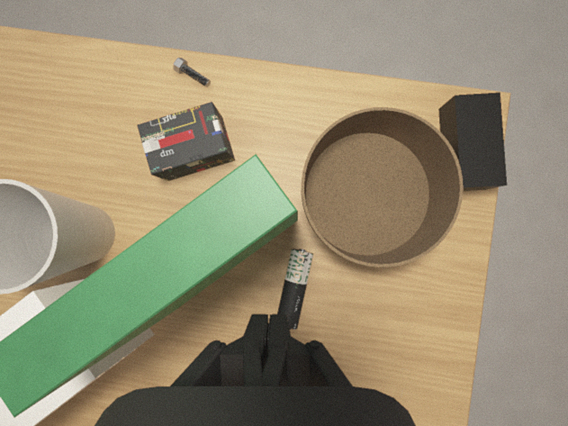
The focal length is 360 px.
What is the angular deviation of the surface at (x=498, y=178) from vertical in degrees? 90°.
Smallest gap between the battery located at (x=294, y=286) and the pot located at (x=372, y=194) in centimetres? 1.5 centimeters.
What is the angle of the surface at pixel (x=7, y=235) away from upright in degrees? 7°.
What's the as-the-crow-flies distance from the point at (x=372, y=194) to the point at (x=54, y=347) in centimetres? 26.5 centimeters.
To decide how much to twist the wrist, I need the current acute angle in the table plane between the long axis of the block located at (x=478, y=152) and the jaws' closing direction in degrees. 87°.
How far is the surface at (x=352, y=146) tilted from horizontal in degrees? 0°.
